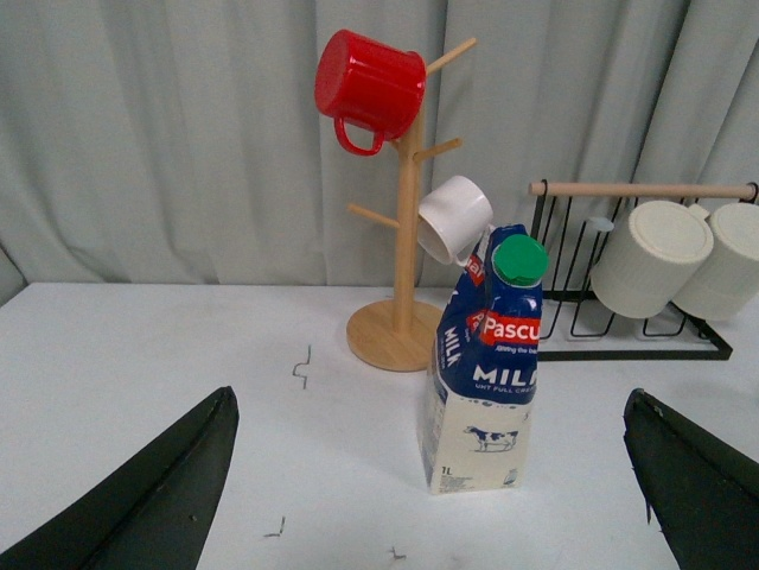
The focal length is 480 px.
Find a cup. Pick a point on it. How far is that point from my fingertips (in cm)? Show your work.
Where the fingertips would meet: pixel (421, 392), depth ≈ 10.2 cm
Cup: pixel (370, 82), depth ≈ 35.7 cm
Forward = object depth - fingertip depth = 35.7 - 10.2 = 25.5 cm
Right of the fingertips ≈ -1.6 cm
Down from the fingertips ≈ -18.0 cm
Distance = sqrt(forward^2 + right^2 + down^2) = sqrt(25.5^2 + (-1.6)^2 + (-18.0)^2) = 31.3 cm
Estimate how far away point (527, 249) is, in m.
0.280
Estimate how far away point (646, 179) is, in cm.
54.4
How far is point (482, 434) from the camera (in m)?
0.324
